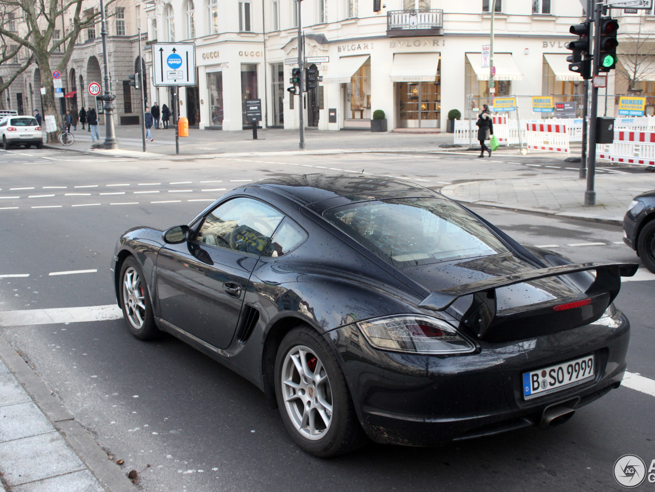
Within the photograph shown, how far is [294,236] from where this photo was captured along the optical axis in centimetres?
400

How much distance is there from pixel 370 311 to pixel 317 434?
753 millimetres

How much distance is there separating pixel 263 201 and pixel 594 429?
2.34 meters

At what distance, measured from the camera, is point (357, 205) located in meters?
4.16

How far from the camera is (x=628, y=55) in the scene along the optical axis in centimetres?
4170

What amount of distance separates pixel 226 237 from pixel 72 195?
12027 millimetres

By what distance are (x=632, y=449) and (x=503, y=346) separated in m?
1.09

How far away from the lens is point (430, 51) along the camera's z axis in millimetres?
38734

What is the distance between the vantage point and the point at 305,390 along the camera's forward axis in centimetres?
361

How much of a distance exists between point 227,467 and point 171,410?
84 centimetres

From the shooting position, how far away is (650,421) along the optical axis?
400 cm

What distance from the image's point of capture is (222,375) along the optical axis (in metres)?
4.82

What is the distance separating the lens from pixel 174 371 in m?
4.89

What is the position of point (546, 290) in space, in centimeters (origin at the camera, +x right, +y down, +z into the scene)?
(110, 22, 349)

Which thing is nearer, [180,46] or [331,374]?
[331,374]

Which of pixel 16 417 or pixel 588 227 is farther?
pixel 588 227

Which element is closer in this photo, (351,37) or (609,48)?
(609,48)

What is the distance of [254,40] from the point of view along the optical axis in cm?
4717

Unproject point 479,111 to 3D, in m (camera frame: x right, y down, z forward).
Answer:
(6.82, -6.02, 31.36)

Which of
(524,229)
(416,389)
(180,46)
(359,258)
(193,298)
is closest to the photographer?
(416,389)

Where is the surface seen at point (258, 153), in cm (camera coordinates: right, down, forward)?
(-269, -362, 2745)

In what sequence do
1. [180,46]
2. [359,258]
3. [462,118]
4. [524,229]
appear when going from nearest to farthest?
[359,258]
[524,229]
[180,46]
[462,118]

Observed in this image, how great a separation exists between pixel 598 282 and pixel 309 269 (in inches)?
59.1
